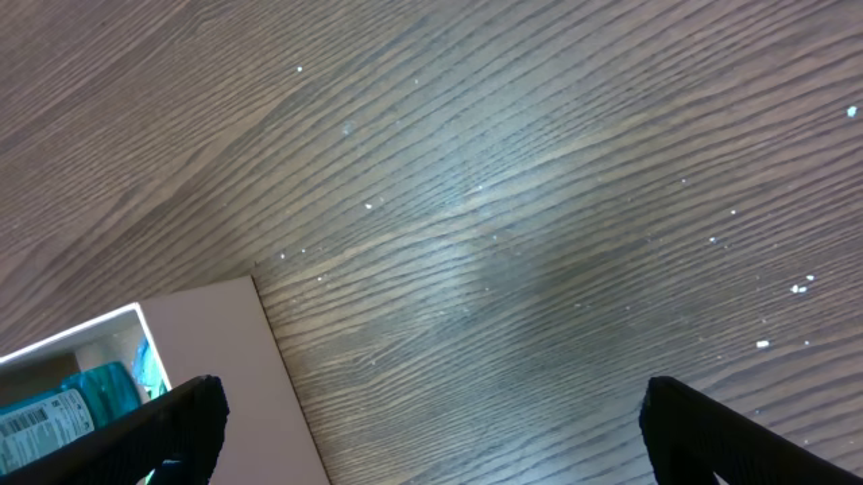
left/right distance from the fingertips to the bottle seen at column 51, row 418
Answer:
left by 25.6cm
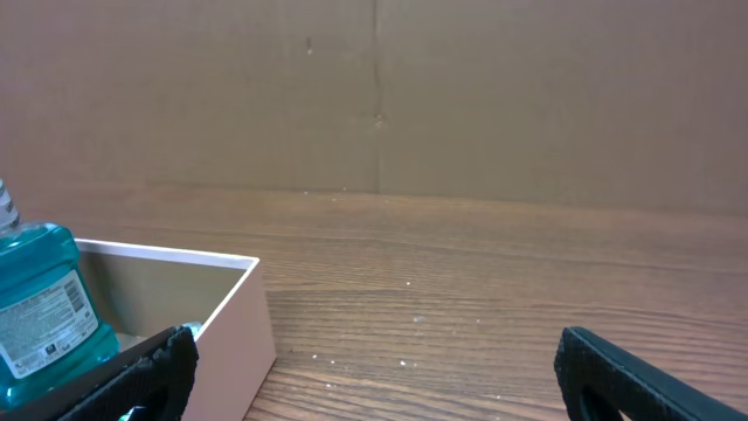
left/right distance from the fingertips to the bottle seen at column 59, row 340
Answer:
left by 23.0cm
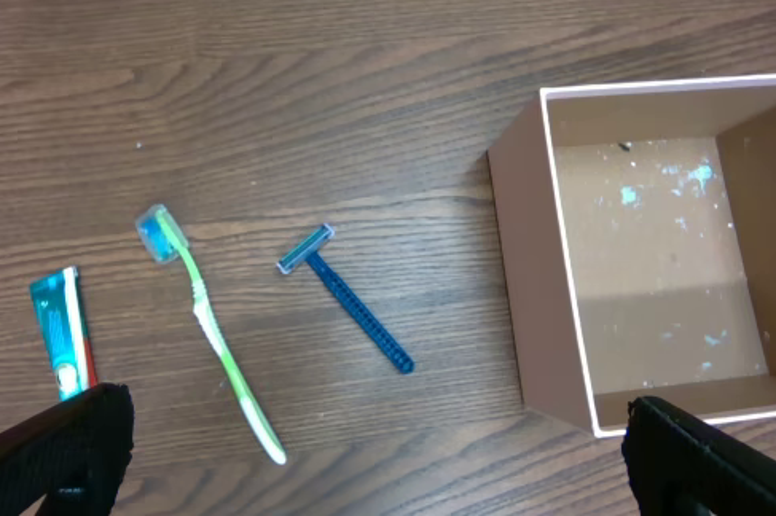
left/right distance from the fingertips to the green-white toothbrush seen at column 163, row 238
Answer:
left by 14.3cm
